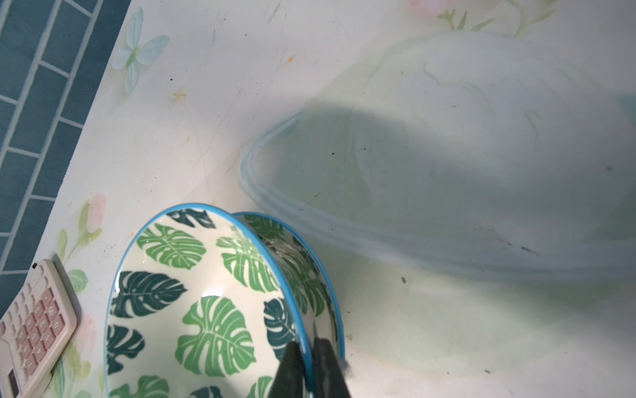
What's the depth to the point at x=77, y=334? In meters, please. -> 0.28 m
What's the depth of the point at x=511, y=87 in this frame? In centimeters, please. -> 16 cm
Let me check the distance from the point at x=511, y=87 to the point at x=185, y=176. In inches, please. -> 10 in
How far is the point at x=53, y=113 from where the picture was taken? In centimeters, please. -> 37 cm
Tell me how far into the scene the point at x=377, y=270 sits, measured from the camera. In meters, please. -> 0.17 m
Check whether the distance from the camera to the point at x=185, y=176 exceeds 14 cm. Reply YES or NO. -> YES
